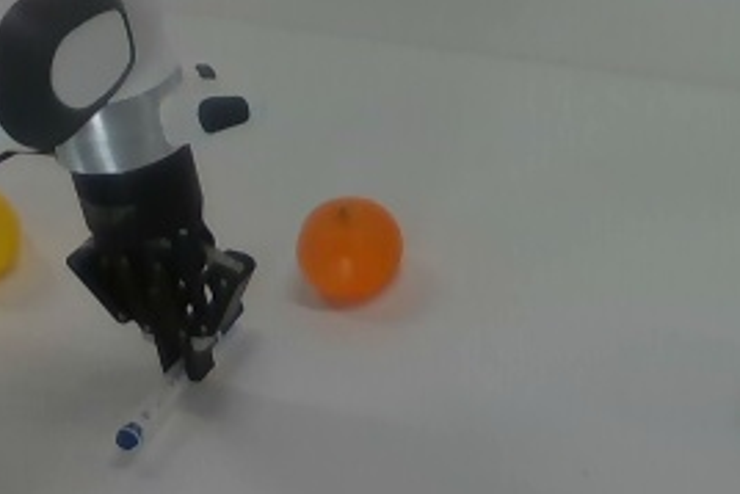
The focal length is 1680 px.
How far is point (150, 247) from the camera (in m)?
1.080
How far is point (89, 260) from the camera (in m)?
1.114
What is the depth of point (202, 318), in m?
1.095
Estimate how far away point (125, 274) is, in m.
1.091
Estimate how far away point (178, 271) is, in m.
1.082
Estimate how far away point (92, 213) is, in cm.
104.6
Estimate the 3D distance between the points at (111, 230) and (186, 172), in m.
0.058
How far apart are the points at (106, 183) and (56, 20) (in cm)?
15.7
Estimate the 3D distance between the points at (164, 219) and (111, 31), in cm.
15.4
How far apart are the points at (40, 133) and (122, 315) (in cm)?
24.3
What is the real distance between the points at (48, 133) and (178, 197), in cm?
14.7
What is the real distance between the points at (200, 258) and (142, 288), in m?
0.056
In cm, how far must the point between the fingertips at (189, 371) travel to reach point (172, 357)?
1.6
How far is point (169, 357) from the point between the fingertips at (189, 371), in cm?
1.8
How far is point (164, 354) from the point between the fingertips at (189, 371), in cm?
2.4
